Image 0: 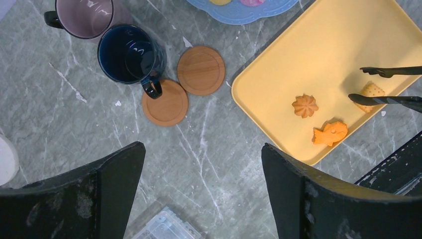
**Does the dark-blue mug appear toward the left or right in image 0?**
left

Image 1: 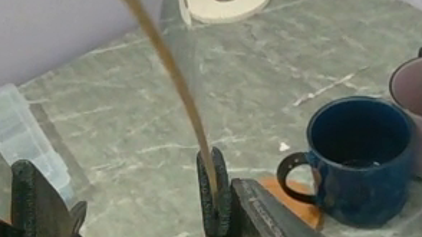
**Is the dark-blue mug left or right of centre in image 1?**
right

